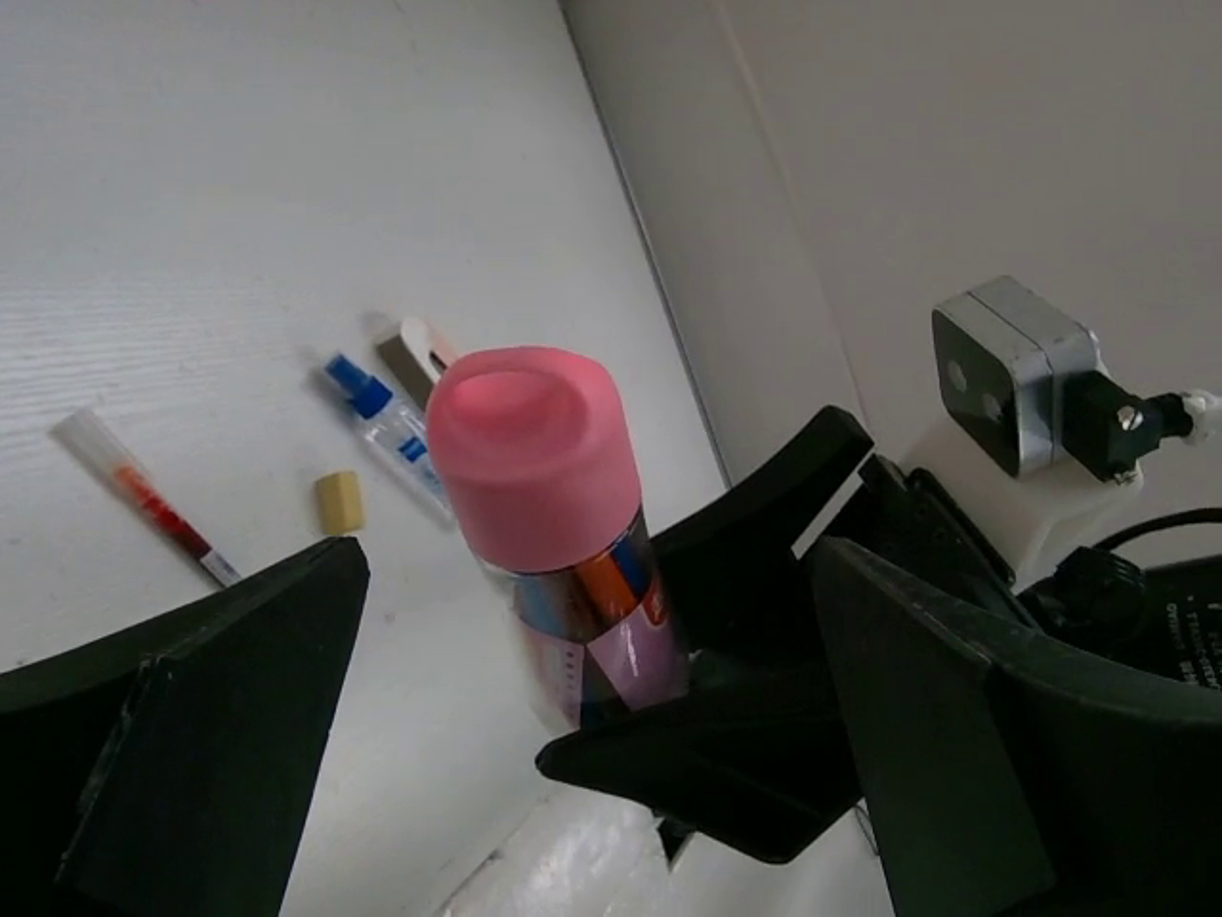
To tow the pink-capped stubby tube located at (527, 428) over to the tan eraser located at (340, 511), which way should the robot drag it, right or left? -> left
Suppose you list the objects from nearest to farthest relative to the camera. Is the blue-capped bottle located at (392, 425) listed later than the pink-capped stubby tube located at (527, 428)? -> yes
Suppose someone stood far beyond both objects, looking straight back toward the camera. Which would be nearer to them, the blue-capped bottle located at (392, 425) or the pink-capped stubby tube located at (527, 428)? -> the blue-capped bottle
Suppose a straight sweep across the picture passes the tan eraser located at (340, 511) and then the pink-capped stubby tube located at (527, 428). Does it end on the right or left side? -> right
